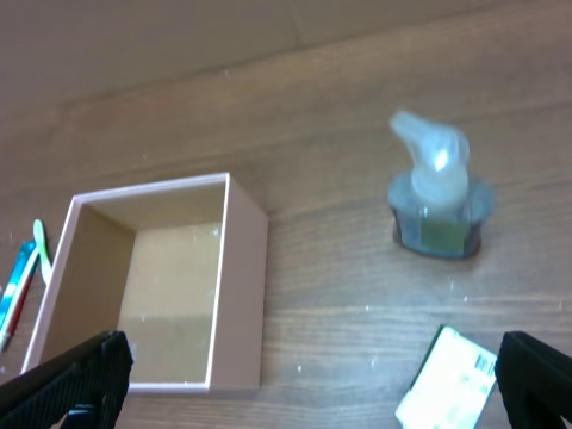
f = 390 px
Identify whichever of pixel (356, 256) and pixel (123, 349) lies farther from the camera.

Pixel (356, 256) is further.

Estimate the camera's range to pixel (308, 175).

Pixel (308, 175) sits about 46.4 cm away.

Looking at this photo, what's the depth of pixel (530, 113)?

About 40.5 cm from the camera.

What depth does the camera see pixel (126, 317) at?

46.2 cm or so.

How much distance separates the camera from pixel (451, 100)?

Its depth is about 44.4 cm.

how far away is pixel (58, 318) from the camera in this shot

It's 38.5 cm away.

